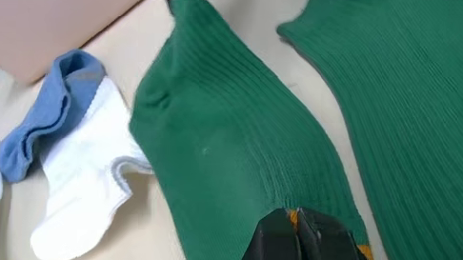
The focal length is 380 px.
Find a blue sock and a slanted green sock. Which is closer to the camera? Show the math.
Blue sock: at (72, 81), depth ≈ 29.9 cm
Slanted green sock: at (438, 52), depth ≈ 13.2 cm
Depths: 13.2 < 29.9
Answer: slanted green sock
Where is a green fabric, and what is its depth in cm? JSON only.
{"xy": [235, 150], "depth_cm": 15.9}
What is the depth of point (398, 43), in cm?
14.6
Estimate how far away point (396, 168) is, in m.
0.12
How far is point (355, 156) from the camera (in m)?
0.13
